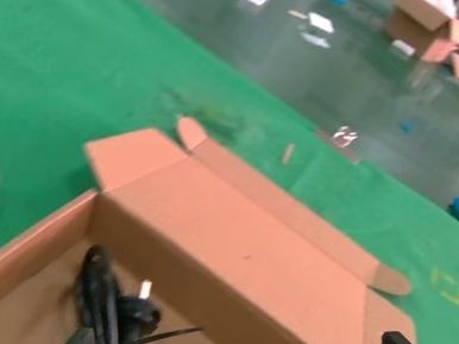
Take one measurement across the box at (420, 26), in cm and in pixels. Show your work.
Physical size ~ 60.2 cm
Edge pixels: (393, 10), (455, 47)
Apparent size = sqrt((455 - 393)**2 + (47 - 10)**2) = 72 px
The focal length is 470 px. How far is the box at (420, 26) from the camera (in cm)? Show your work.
Depth = focal length * physical size / apparent size = 470 * 60.2 / 72 = 393.0 cm
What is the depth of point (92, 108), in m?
0.511
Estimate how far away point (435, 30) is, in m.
3.740
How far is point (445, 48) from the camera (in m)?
3.876
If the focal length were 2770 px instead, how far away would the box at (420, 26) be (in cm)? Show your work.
Depth = focal length * physical size / apparent size = 2770 * 60.2 / 72 = 2316.0 cm
